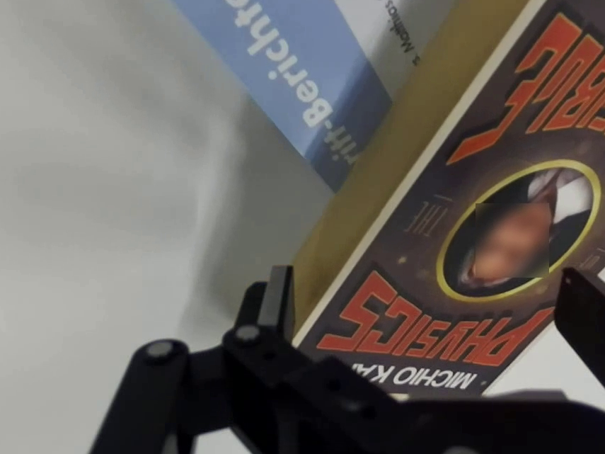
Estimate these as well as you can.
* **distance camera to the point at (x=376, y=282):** 16.2 cm
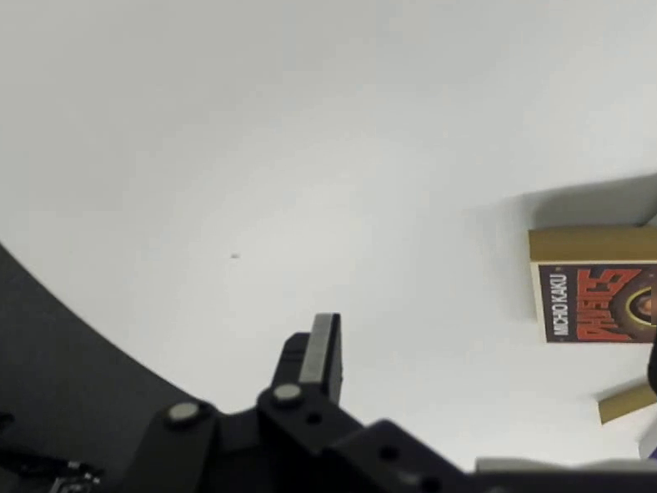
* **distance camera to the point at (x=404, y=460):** 8.7 cm
